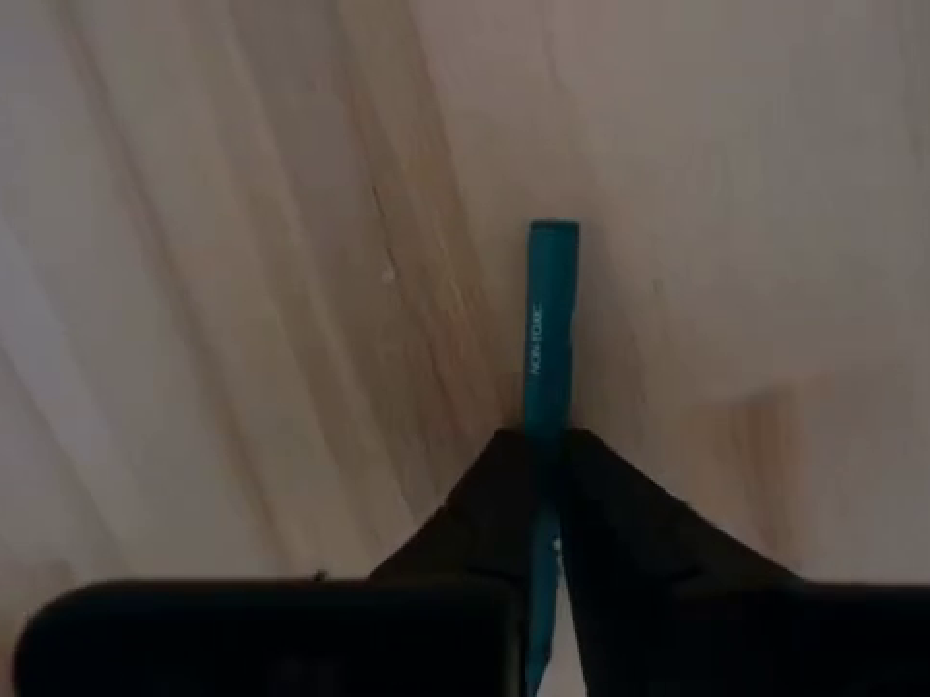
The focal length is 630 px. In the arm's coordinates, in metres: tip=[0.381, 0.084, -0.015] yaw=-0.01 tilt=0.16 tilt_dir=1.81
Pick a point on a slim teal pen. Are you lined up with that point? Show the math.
Slim teal pen: pixel (551, 312)
Going straight down, the gripper lands at: (556, 463)
Gap right in the image ≈ -0.001 m
Gap up in the image ≈ 0.027 m
Image right, in the arm's axes = (cos(yaw), sin(yaw)) = (cos(-0.01), sin(-0.01)) = (1.000, -0.010)
Image up, in the arm's axes = (-sin(yaw), cos(yaw)) = (0.010, 1.000)
Move = gap right × image right + gap up × image up = -0.001 × (1.000, -0.010) + 0.027 × (0.010, 1.000) = (-0.001, 0.027) m
Target = tip + move = (0.381, 0.084) + (-0.001, 0.027) = (0.380, 0.111) m
Length of the move = √((-0.001)² + 0.027²) = 0.027 m
Lined up (within 0.02 m)? 0.027 ≥ 0.02, so no
